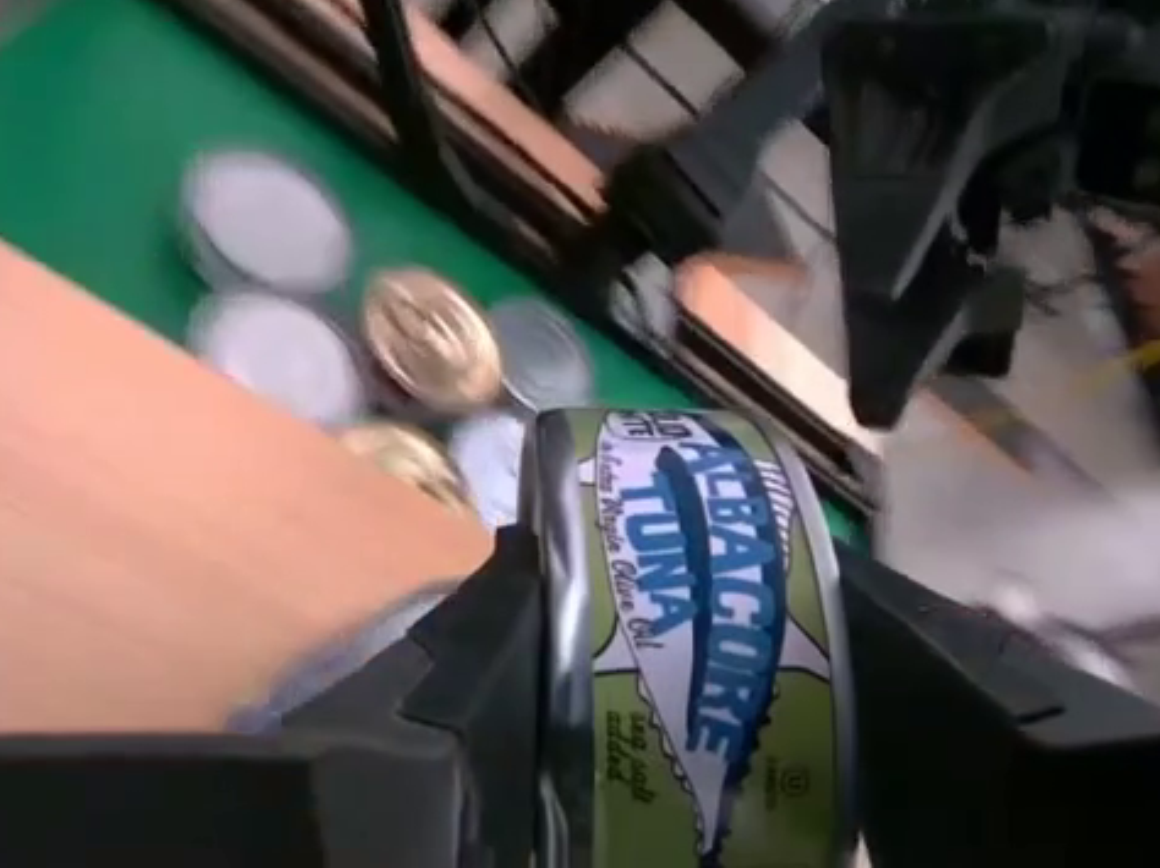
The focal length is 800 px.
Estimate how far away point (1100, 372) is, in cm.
477.6
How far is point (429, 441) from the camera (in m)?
0.42
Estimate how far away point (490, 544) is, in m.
0.29
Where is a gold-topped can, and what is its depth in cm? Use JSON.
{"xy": [434, 350], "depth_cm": 44.4}
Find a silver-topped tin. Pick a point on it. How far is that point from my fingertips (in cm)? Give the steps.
Where the fingertips would meet: pixel (685, 569), depth ~ 10.9 cm
Silver-topped tin: pixel (701, 710), depth ~ 8.5 cm
Ahead = object depth - fingertip depth = 8.5 - 10.9 = -2.4 cm
Right of the fingertips ~ -0.1 cm
Down from the fingertips ~ 1.1 cm
Total distance = sqrt(ahead**2 + right**2 + down**2) = sqrt((-2.4)**2 + (-0.1)**2 + 1.1**2) = 2.6 cm
